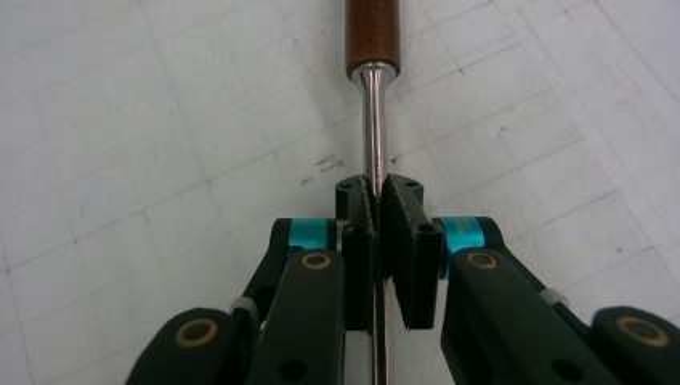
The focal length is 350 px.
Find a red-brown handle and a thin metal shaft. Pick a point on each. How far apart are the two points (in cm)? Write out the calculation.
Red-brown handle: at (371, 29), depth ≈ 9.4 cm
Thin metal shaft: at (374, 76), depth ≈ 9.4 cm
Offset in the image plane ≈ 1.2 cm
Depth offset = 9.4 − 9.4 = 0.0 cm
Distance = √(offset in the image plane² + depth offset²) = √(1.2² + 0.0²) = 1.2 cm
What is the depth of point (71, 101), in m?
0.128
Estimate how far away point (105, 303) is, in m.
0.112
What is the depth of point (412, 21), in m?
0.126
